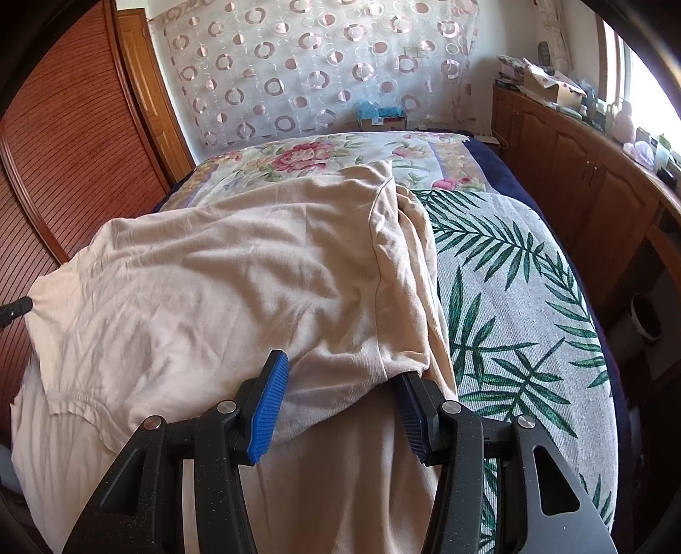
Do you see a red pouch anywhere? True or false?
false
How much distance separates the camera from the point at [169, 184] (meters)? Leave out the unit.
1.056
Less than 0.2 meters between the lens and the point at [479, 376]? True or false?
true
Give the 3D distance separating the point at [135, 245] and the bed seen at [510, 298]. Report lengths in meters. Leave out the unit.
0.363
